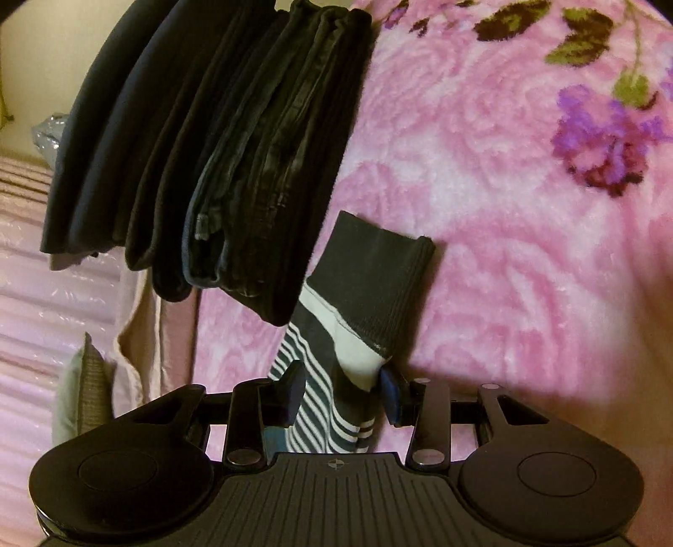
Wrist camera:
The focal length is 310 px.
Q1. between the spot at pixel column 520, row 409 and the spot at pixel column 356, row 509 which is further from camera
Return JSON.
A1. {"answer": "spot at pixel column 520, row 409"}

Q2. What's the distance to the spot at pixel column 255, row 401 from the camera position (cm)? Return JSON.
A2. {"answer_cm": 7.9}

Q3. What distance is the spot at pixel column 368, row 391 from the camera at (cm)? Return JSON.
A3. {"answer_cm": 13.4}

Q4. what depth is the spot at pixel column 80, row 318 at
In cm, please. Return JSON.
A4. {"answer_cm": 114.9}

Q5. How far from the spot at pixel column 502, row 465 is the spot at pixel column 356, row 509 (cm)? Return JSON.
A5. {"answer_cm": 3.0}

